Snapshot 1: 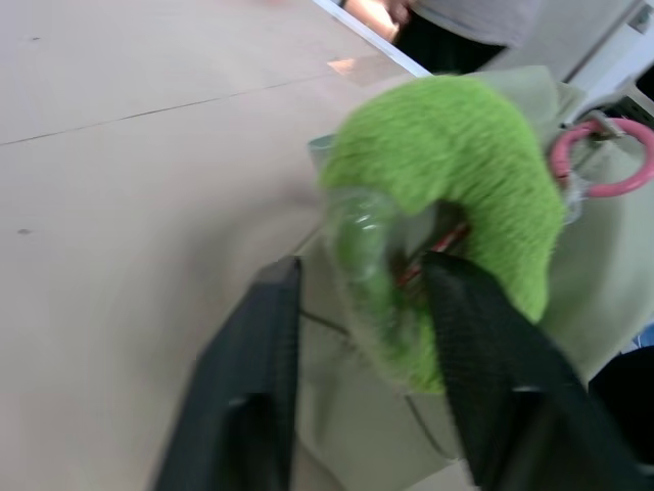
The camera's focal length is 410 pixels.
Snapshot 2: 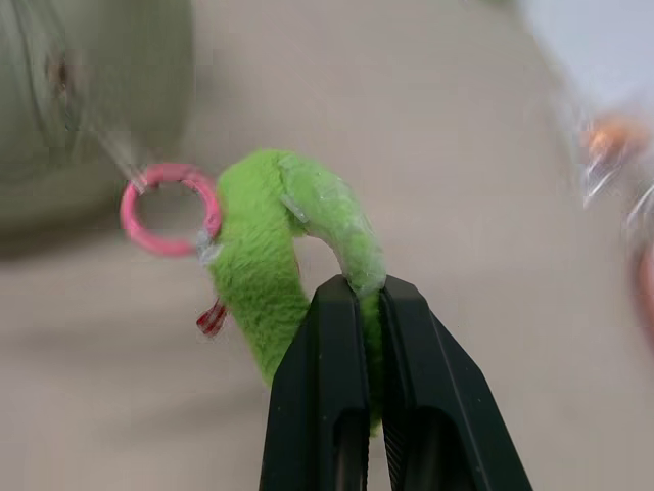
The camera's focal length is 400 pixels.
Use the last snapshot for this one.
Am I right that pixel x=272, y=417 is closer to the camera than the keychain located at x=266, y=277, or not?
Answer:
yes
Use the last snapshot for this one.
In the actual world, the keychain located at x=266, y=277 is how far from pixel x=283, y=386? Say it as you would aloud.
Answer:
thirty-four millimetres
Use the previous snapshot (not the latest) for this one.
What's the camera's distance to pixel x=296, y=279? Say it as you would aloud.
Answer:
ninety-four millimetres
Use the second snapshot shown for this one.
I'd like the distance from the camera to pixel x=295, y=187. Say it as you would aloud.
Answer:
one hundred one millimetres
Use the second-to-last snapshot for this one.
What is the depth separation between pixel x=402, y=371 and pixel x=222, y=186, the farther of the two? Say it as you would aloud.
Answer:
one hundred sixty-six millimetres
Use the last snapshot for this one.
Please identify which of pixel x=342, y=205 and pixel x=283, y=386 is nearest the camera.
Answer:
pixel x=283, y=386
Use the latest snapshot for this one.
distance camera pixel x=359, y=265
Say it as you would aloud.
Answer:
eighty-five millimetres
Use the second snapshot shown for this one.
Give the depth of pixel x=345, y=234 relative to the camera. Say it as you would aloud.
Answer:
ninety millimetres
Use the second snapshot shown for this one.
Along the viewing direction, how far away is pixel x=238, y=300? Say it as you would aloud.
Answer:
ninety-four millimetres
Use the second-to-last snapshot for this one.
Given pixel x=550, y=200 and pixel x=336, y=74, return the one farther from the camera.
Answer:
pixel x=336, y=74
